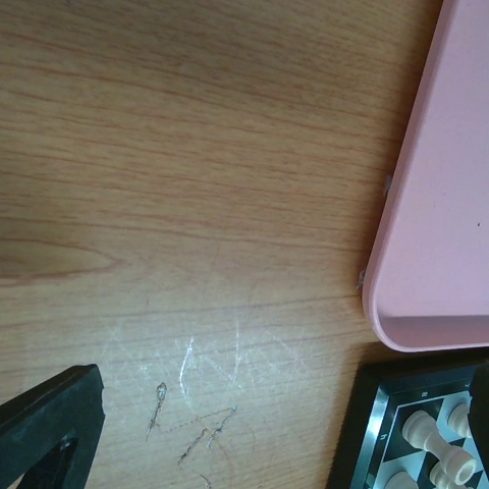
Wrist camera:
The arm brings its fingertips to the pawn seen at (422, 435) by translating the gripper 63 mm right, 86 mm down and 59 mm forward.
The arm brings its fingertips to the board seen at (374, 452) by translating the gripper 42 mm right, 95 mm down and 56 mm forward.
